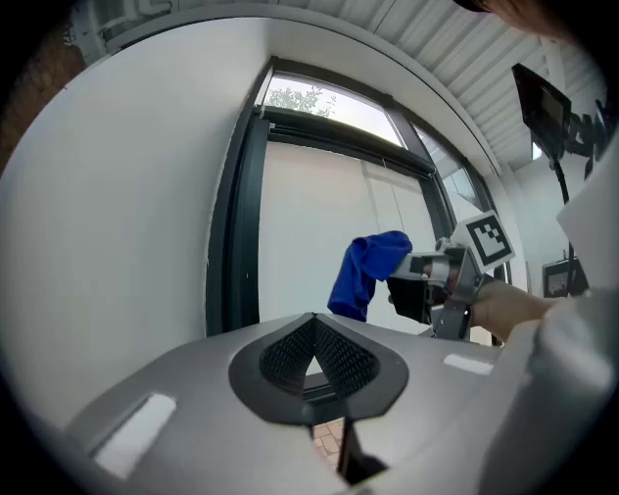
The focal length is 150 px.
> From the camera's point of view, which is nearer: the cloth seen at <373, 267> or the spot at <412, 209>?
cloth seen at <373, 267>
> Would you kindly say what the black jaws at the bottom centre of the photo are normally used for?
Gripping and holding objects
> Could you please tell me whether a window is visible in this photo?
Yes, there is a large dark-framed window in view.
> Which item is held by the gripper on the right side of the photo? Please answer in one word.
Cloth
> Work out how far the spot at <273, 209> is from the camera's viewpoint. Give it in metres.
0.39
